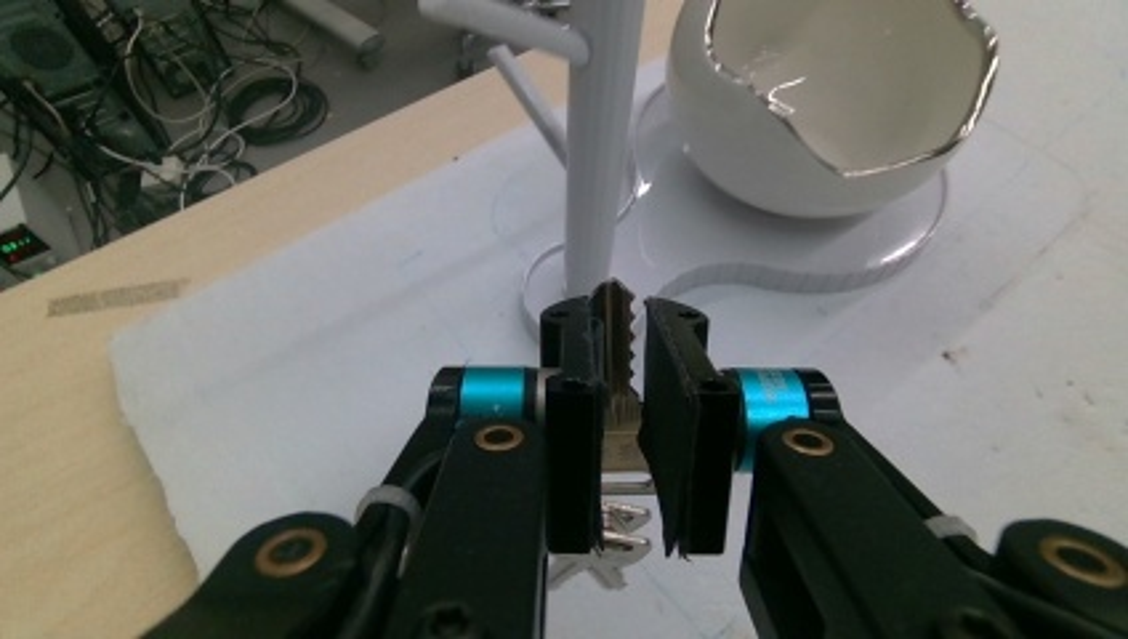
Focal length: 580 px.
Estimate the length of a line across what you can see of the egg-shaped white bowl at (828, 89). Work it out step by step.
Physical span ≈ 12.8 cm
Edge pixels: (671, 109), (983, 109)
Span in the image = 983 - 671 = 312 px
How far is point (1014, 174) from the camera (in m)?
0.324
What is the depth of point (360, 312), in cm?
27.0
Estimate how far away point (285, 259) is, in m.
0.287
